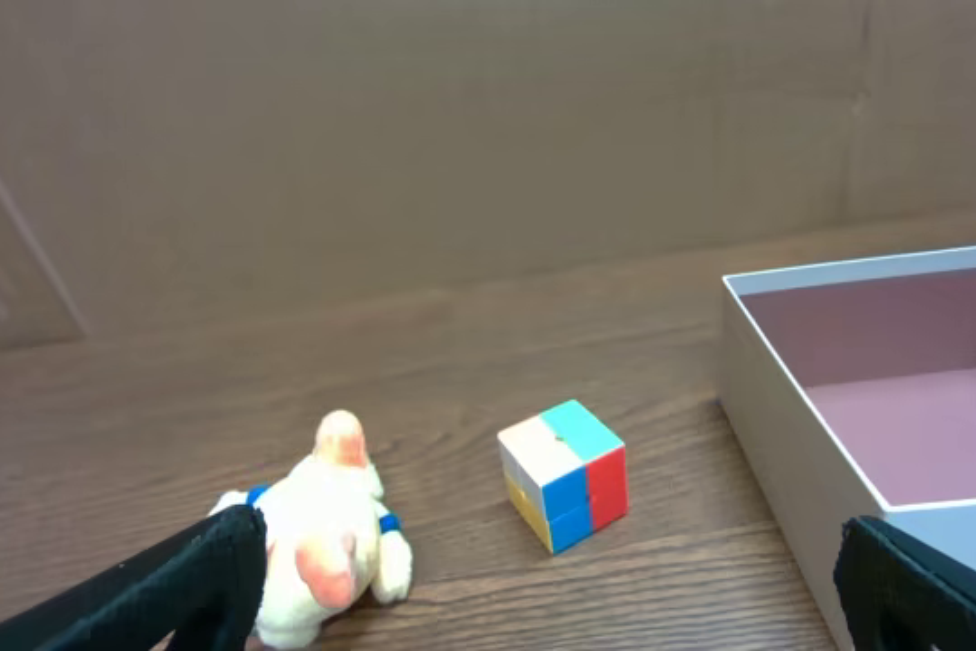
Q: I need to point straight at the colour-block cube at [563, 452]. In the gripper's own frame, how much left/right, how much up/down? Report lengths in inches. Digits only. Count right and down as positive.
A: 0.2, 4.4
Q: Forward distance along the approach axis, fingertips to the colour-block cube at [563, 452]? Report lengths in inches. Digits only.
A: 6.4
